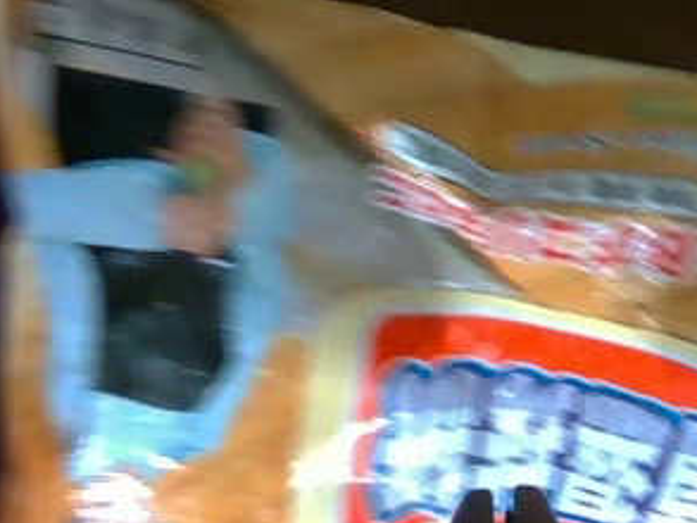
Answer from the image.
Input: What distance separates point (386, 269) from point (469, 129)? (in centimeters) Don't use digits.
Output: Three centimetres.
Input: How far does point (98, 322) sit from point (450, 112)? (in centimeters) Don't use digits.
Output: Seven centimetres.
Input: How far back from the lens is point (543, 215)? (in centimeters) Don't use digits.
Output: Twelve centimetres.
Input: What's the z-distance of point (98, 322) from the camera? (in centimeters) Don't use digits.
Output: Fourteen centimetres.
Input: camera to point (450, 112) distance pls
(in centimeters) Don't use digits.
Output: Twelve centimetres.
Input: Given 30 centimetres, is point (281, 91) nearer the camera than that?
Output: Yes.
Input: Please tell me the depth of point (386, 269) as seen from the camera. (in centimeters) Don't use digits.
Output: Thirteen centimetres.
